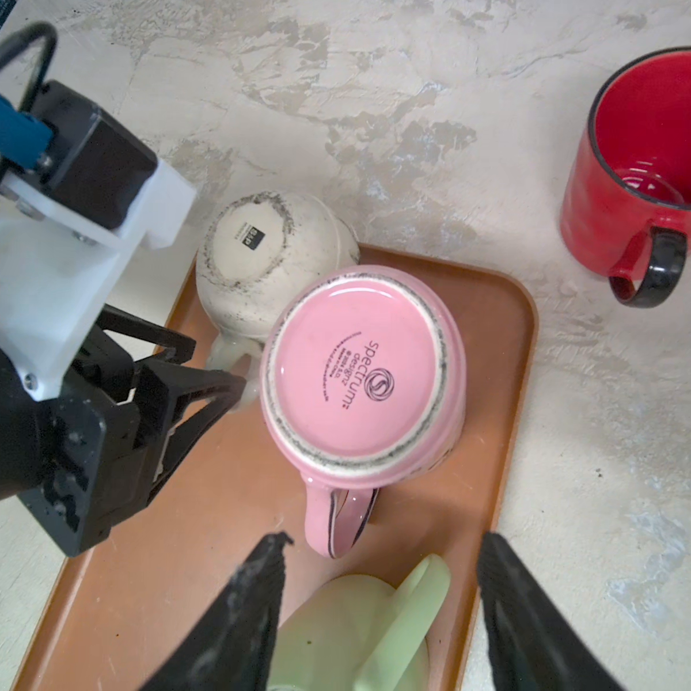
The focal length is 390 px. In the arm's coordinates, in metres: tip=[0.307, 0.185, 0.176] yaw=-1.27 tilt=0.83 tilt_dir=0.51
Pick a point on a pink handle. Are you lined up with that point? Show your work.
Pink handle: pixel (335, 520)
Spot straight below the gripper: (432, 516)
Offset right in the picture ≈ -0.037 m
Offset up in the picture ≈ 0.003 m
Picture right, in the arm's axes = (cos(yaw), sin(yaw)) = (cos(-1.27), sin(-1.27)) = (0.296, -0.955)
Picture up, in the arm's axes = (-sin(yaw), cos(yaw)) = (0.955, 0.296)
Move = offset right × picture right + offset up × picture up = -0.037 × (0.296, -0.955) + 0.003 × (0.955, 0.296) = (-0.008, 0.036) m
Target = tip + move = (0.307, 0.185) + (-0.008, 0.036) = (0.299, 0.221) m
Distance to move = √((-0.008)² + 0.036²) = 0.037 m
Lined up (within 0.02 m)? 0.037 ≥ 0.02, so no
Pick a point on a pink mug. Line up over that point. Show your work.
Pink mug: pixel (361, 370)
Spot straight below the gripper: (432, 516)
Offset right in the picture ≈ -0.016 m
Offset up in the picture ≈ 0.057 m
Picture right, in the arm's axes = (cos(yaw), sin(yaw)) = (cos(-1.27), sin(-1.27)) = (0.296, -0.955)
Picture up, in the arm's axes = (-sin(yaw), cos(yaw)) = (0.955, 0.296)
Move = offset right × picture right + offset up × picture up = -0.016 × (0.296, -0.955) + 0.057 × (0.955, 0.296) = (0.050, 0.032) m
Target = tip + move = (0.307, 0.185) + (0.050, 0.032) = (0.357, 0.217) m
Distance to move = √(0.050² + 0.032²) = 0.059 m
Lined up before moving (within 0.02 m)? 0.059 ≥ 0.02, so no
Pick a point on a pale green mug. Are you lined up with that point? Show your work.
Pale green mug: pixel (361, 628)
Spot straight below the gripper: (432, 516)
Offset right in the picture ≈ -0.029 m
Offset up in the picture ≈ -0.041 m
Picture right, in the arm's axes = (cos(yaw), sin(yaw)) = (cos(-1.27), sin(-1.27)) = (0.296, -0.955)
Picture up, in the arm's axes = (-sin(yaw), cos(yaw)) = (0.955, 0.296)
Move = offset right × picture right + offset up × picture up = -0.029 × (0.296, -0.955) + (-0.041) × (0.955, 0.296) = (-0.048, 0.016) m
Target = tip + move = (0.307, 0.185) + (-0.048, 0.016) = (0.259, 0.201) m
Distance to move = √((-0.048)² + 0.016²) = 0.051 m
Lined up (within 0.02 m)? 0.051 ≥ 0.02, so no
